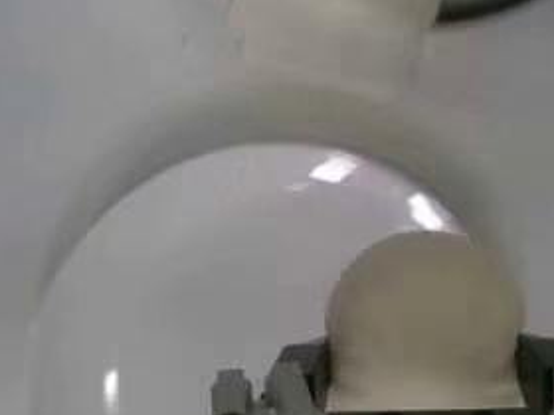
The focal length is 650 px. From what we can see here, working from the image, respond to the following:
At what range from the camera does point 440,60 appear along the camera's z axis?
47.2 centimetres

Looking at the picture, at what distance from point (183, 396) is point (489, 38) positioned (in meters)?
0.337

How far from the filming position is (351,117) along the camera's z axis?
468 millimetres

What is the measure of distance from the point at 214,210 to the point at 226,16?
0.442ft

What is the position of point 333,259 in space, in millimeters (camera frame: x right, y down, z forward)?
(41, 37, 459)

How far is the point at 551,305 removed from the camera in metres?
0.470

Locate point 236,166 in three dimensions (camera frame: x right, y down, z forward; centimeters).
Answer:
(-2.4, -2.6, 44.1)

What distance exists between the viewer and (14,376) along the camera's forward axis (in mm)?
452

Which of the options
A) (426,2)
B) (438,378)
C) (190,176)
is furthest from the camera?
(190,176)

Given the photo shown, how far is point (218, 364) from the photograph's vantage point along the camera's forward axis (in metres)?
0.456

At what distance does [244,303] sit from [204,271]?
1.34 inches

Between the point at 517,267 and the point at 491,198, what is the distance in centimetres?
5.6

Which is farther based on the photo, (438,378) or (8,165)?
(8,165)

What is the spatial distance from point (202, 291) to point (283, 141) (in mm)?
116

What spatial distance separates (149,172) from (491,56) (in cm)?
26.1

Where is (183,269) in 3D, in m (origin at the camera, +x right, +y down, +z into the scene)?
(-0.060, 0.041, 0.453)

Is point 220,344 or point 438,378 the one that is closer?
point 438,378

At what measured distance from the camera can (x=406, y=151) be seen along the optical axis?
1.539ft

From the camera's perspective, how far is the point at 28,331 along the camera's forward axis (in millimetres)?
454

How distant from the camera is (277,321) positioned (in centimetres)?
45.8

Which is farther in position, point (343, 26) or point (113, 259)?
point (113, 259)

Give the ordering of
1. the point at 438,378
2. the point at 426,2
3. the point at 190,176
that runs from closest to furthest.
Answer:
the point at 438,378 → the point at 426,2 → the point at 190,176

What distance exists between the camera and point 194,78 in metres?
0.464
